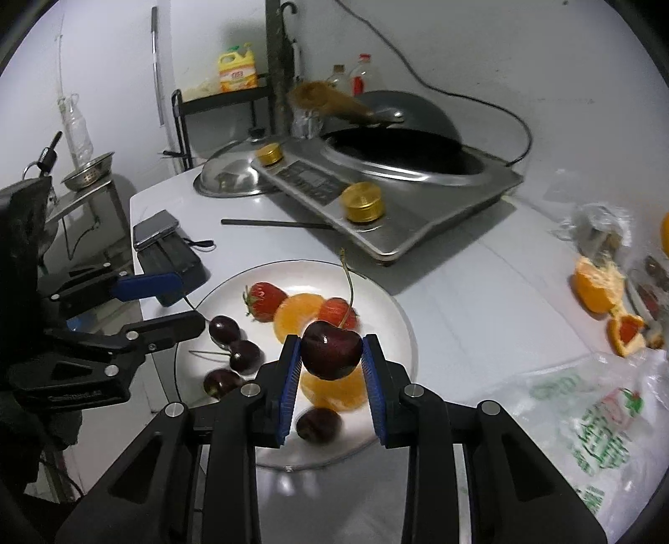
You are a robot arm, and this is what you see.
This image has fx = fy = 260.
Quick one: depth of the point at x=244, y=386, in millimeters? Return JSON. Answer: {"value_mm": 79}
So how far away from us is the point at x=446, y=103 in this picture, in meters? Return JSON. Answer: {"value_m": 0.483}
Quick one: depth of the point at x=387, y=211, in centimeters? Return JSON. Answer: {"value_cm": 23.7}
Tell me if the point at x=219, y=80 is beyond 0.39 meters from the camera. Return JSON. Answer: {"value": true}
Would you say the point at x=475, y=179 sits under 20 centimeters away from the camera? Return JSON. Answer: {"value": false}
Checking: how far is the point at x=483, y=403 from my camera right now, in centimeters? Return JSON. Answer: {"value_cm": 6.4}
